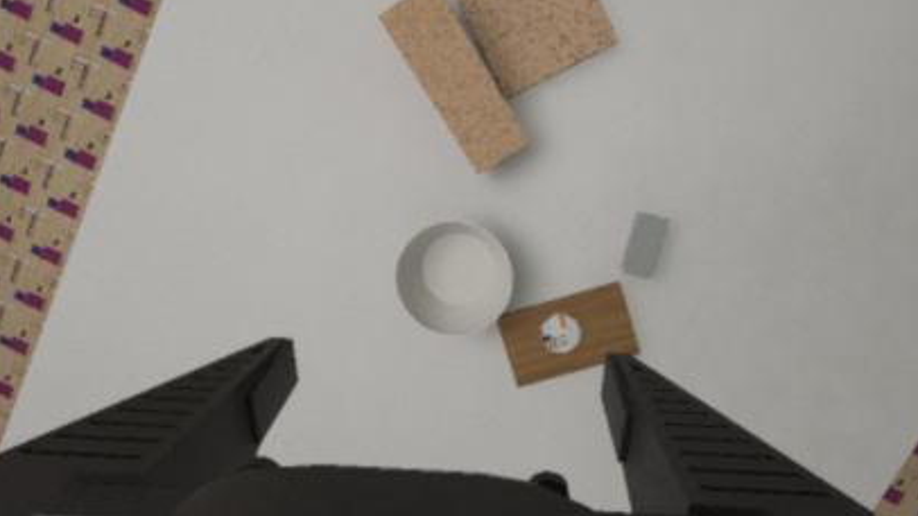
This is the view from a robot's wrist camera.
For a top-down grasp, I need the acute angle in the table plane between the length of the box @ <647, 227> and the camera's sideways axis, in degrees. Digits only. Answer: 76
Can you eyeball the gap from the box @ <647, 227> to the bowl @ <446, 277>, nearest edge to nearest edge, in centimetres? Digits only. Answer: 10.5
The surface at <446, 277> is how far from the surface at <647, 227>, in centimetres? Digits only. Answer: 19.0
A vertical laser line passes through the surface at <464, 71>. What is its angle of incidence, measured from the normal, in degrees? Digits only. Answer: 13
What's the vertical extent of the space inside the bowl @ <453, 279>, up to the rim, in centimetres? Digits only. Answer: 4.1
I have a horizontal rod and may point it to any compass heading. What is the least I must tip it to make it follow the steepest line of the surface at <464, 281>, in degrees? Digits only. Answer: 0
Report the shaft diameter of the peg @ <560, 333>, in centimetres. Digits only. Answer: 3.6
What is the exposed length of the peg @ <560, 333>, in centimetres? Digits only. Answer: 0.7
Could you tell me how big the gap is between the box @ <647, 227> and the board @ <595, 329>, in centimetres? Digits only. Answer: 1.2
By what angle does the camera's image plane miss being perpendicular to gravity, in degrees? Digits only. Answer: 12
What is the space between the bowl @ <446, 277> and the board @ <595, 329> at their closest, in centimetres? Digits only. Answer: 2.0
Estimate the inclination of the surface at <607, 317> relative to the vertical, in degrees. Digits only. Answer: 90
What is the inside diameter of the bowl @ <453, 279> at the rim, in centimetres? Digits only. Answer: 10.1
